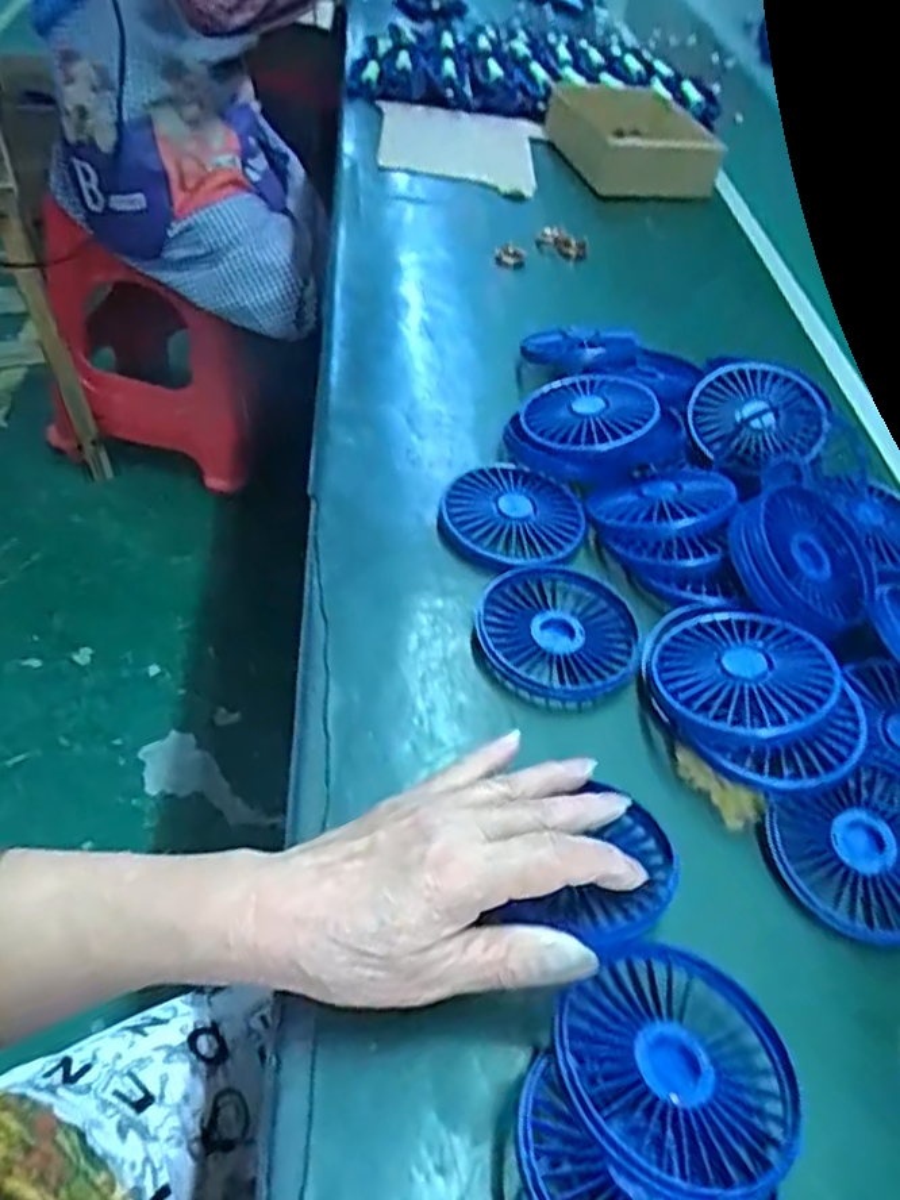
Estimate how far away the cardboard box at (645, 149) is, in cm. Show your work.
Edge pixels: (546, 136), (724, 147)
Actual size ≈ 20.2 cm
Apparent size = sqrt((724 - 546)^2 + (147 - 136)^2) = 178 px
Focal length ≈ 840 px
Distance from the camera = focal length * actual size / apparent size = 840 * 20.2 / 178 = 95.3 cm
